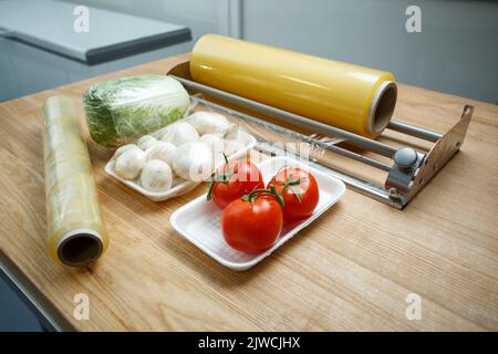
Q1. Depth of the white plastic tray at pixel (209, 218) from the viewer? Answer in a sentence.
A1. It's about 710 mm away.

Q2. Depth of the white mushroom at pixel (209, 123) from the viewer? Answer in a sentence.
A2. It's about 816 mm away.

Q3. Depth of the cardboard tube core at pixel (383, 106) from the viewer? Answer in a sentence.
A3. It's about 878 mm away.

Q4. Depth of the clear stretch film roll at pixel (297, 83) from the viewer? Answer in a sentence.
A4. It's about 905 mm away.

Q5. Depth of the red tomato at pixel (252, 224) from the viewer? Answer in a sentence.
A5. It's about 624 mm away.

